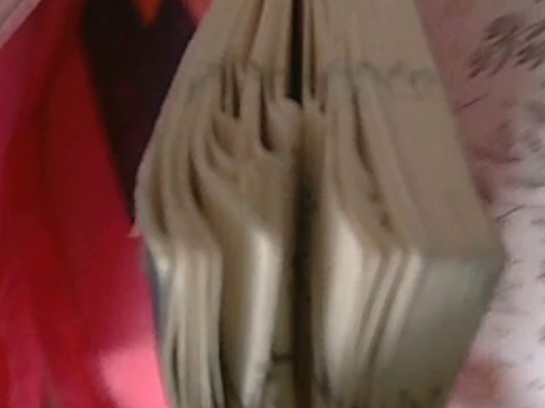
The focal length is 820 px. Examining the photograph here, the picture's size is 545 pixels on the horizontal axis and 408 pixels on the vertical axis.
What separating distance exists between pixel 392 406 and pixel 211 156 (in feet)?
0.067

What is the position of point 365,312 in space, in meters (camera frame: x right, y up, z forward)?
(0.006, -0.007, 0.051)

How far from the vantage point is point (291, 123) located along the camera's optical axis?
0.059 m

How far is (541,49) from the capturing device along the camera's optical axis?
11.87 inches

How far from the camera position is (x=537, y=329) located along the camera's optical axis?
0.995 feet

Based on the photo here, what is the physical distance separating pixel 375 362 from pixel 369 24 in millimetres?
25

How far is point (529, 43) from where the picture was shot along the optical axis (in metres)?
0.306

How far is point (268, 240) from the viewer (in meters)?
0.053

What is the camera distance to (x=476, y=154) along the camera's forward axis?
0.326 metres

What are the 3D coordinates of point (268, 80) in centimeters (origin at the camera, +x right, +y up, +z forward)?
(0.0, 0.9, 6.2)

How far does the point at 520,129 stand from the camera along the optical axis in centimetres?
30.9

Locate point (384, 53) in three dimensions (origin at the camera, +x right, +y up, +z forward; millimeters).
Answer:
(8, 11, 60)

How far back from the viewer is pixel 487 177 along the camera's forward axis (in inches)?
12.66

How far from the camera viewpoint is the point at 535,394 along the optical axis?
30.4 centimetres
